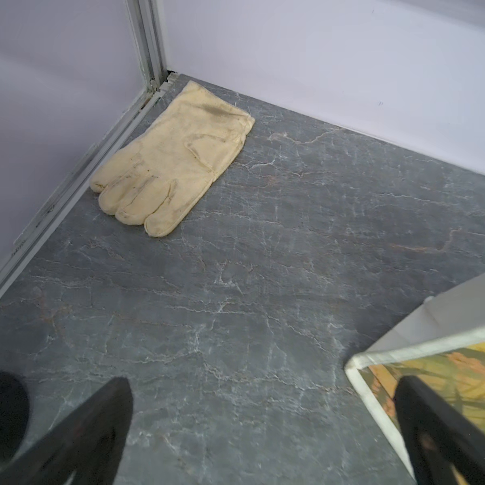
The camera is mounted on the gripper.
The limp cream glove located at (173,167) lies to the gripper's left.
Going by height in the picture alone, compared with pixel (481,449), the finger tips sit higher.
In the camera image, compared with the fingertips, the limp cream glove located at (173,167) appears higher.
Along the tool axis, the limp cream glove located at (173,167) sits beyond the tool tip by 317 mm.
